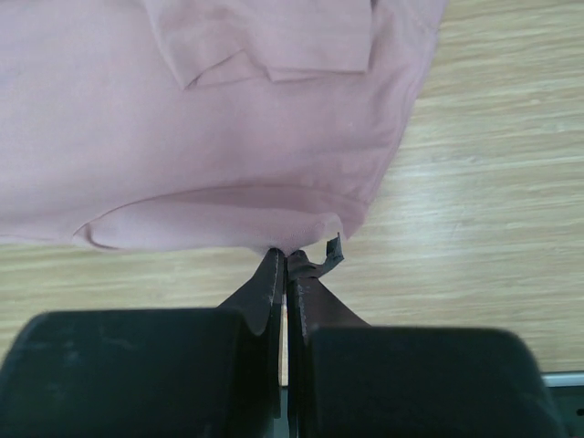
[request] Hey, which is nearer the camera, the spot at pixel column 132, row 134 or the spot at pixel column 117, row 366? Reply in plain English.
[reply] Going with the spot at pixel column 117, row 366.
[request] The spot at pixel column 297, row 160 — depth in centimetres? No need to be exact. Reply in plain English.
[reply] Around 26cm.
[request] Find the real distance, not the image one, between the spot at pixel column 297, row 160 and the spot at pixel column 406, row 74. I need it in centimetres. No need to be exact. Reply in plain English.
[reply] 10cm or so.
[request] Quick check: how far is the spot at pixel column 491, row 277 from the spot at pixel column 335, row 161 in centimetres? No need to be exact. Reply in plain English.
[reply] I'd say 15cm.
